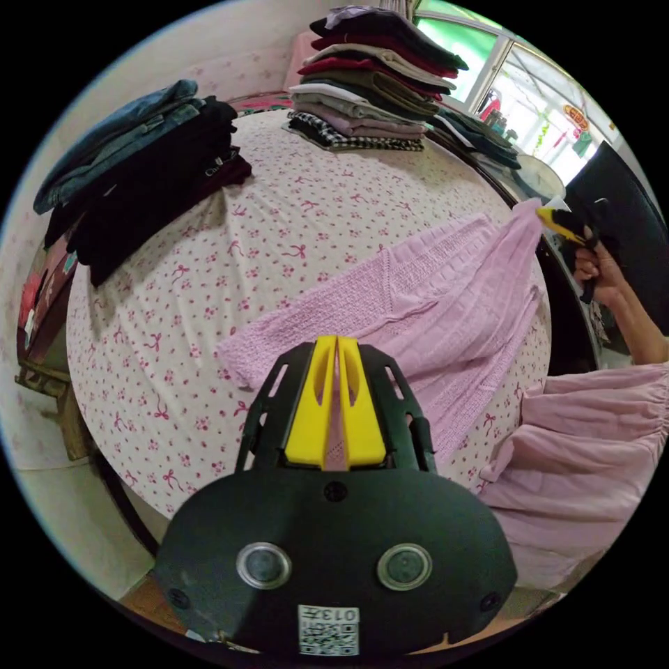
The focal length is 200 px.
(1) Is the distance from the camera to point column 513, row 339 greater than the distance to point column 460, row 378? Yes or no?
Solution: yes
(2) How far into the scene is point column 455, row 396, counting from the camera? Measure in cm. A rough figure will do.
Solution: ~23 cm
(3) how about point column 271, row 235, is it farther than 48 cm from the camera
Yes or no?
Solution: no
